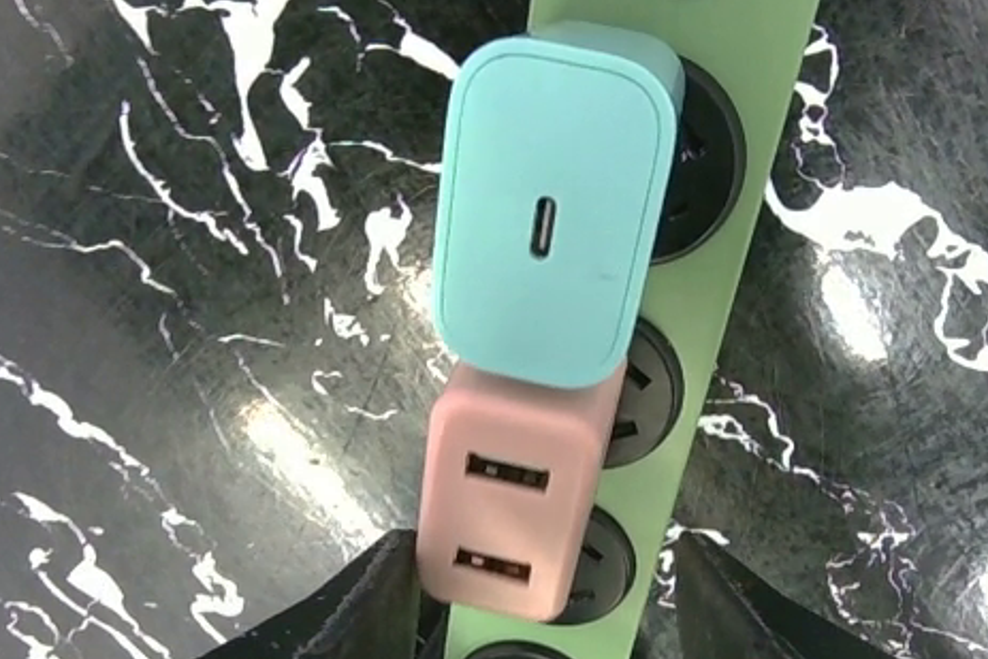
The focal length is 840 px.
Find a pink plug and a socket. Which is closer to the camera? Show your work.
Pink plug: pixel (515, 502), depth ≈ 13.0 cm
Socket: pixel (654, 397), depth ≈ 16.4 cm
Comparison: 13.0 < 16.4
Answer: pink plug
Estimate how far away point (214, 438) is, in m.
0.227
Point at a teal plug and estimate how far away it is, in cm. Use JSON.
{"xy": [553, 210], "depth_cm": 11.2}
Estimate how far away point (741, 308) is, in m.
0.185
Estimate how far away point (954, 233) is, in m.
0.170
